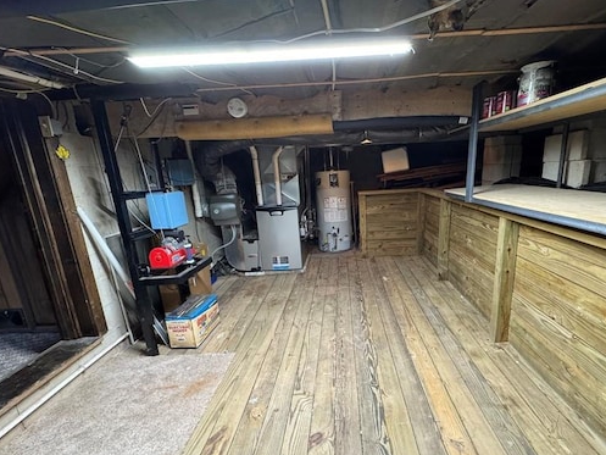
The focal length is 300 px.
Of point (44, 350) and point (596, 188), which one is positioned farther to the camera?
point (44, 350)

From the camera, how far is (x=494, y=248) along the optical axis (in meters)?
2.19

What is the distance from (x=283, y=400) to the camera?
1.67m

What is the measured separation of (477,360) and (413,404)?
649 mm

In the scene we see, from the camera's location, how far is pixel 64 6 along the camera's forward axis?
40.1 inches

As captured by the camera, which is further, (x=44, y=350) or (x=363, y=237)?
(x=363, y=237)

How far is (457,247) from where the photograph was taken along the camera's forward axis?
295 centimetres

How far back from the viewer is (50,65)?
1.93 metres

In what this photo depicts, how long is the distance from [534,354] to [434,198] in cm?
243

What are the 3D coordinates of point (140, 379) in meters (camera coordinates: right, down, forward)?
(-1.07, 1.04, 2.03)

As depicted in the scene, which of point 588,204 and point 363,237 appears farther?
point 363,237

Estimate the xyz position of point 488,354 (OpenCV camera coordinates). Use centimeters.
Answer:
(130, 89, 187)

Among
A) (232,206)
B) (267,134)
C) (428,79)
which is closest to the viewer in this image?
(428,79)

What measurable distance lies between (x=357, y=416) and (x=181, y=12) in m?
2.09

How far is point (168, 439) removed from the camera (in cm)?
149

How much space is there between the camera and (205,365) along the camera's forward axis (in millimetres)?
2105

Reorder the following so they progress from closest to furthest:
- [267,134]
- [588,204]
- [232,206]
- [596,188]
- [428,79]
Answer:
[588,204] < [596,188] < [428,79] < [267,134] < [232,206]

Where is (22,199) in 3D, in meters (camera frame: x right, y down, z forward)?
(-1.91, -0.17, 2.29)

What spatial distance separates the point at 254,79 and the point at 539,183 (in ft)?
8.47

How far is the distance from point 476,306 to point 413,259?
169cm

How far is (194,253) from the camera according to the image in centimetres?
279

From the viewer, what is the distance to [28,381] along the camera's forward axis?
1.90 metres

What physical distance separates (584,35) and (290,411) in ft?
8.82
